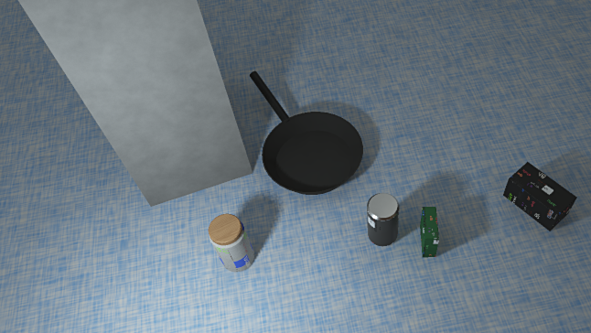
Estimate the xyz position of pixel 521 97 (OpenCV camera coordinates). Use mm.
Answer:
(577, -177, 1410)

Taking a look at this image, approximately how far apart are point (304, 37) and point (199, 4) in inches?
14.52

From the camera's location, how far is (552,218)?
3.784 ft

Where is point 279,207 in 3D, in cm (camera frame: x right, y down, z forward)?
(-3.6, 9.4, 130.9)

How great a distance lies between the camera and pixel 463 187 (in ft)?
4.196

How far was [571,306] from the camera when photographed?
1.091 metres

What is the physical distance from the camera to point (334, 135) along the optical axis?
140.5 cm

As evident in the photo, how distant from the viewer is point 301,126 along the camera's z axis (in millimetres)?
1416

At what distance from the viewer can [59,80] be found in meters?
1.638

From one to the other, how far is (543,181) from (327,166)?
1.611 ft

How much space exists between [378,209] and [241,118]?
507 mm

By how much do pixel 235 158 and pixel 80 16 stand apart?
0.490 metres

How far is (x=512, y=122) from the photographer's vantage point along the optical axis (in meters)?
1.368

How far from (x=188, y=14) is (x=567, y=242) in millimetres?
891

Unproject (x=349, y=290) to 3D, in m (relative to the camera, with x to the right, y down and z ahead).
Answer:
(0.114, 0.258, 1.171)

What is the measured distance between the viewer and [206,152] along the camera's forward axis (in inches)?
49.73

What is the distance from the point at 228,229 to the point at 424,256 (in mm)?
418

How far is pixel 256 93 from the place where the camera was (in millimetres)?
1522
